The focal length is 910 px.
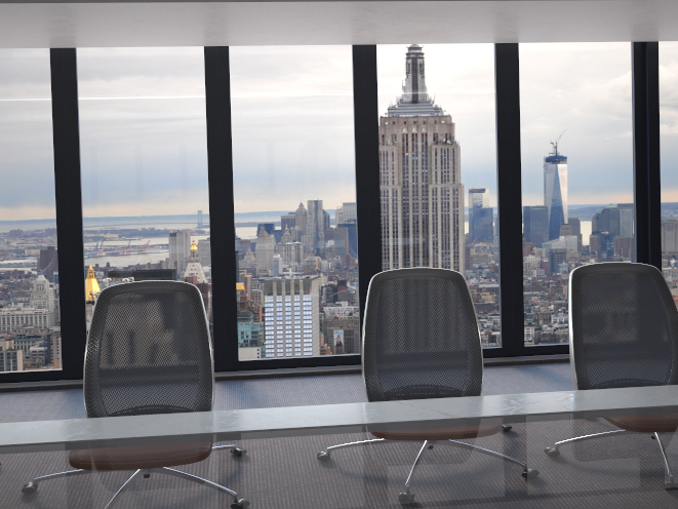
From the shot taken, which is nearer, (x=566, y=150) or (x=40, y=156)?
(x=40, y=156)

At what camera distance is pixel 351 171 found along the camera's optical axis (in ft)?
23.4

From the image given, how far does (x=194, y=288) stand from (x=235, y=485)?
1.25 metres

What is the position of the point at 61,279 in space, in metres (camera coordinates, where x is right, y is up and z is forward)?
(-2.11, -0.19, 6.93)

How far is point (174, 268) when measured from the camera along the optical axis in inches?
277

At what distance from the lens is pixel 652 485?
2370mm

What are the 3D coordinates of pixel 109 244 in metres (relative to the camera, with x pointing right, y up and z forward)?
(-1.76, 0.08, 6.97)

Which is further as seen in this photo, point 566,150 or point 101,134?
point 566,150

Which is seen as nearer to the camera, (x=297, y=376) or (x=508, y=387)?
(x=508, y=387)

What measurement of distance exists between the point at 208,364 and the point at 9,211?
400 centimetres

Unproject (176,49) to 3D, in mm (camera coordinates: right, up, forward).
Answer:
(-1242, 1568, 6896)

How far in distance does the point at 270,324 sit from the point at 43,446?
14.2 feet

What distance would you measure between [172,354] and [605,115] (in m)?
5.00

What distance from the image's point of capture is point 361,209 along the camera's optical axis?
7153 millimetres

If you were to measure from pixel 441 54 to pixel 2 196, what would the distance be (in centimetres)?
355

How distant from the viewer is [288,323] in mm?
7180

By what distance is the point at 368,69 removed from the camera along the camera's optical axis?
23.2ft

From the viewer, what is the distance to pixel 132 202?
6.96 meters

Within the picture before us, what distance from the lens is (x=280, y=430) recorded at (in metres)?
2.97

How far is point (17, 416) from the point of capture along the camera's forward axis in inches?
243

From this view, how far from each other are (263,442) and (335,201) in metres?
4.42
